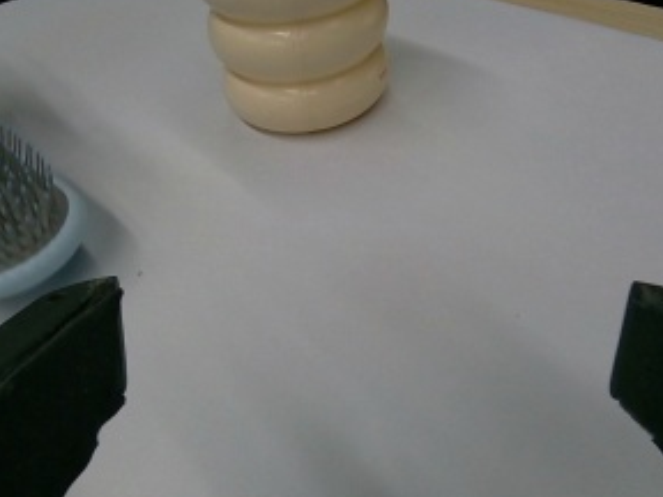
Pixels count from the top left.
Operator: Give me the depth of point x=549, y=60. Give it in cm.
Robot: 32.4 centimeters.
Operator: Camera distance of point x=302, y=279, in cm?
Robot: 22.1 centimeters.
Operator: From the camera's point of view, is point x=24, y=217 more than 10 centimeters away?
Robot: Yes.
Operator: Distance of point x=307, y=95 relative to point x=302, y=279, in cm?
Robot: 10.8 centimeters.
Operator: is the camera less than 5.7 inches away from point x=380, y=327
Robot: No.
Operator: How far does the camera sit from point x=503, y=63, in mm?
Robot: 329 millimeters.
